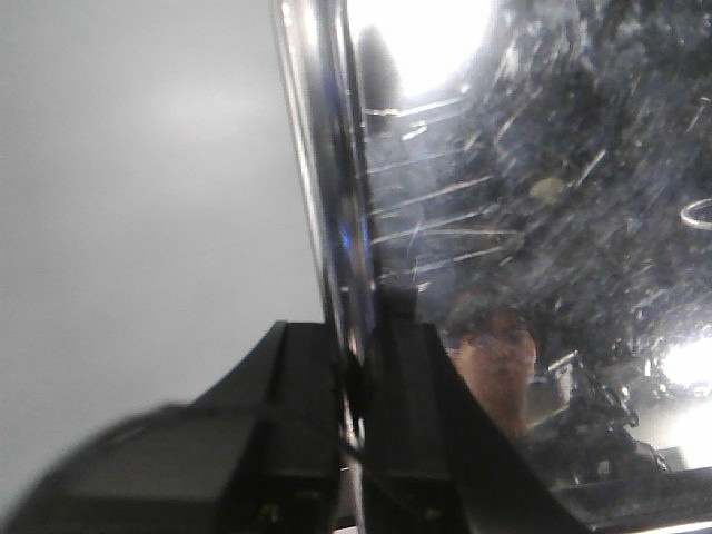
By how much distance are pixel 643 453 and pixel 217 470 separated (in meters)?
0.140

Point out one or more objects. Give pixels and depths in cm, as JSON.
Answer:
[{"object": "silver tray", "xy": [535, 167], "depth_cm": 12.9}]

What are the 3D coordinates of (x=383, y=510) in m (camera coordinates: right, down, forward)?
(0.006, 0.039, 0.080)

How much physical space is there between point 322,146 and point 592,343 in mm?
86

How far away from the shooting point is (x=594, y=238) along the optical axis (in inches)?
5.31

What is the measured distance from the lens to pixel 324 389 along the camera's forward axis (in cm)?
9.5

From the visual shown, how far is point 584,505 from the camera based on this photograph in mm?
164

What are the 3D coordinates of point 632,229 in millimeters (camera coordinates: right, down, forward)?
(70, -3, 135)

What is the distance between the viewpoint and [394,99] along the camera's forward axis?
0.128 m

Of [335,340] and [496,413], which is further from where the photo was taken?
[496,413]

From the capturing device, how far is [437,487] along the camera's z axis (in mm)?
74

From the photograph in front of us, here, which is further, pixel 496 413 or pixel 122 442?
pixel 496 413

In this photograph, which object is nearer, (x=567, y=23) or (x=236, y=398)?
(x=236, y=398)

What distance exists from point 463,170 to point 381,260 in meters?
0.030

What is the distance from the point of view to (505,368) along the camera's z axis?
147 millimetres

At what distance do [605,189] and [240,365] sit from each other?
0.306 feet

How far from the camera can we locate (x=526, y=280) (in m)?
0.139

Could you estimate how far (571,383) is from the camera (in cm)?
14.8
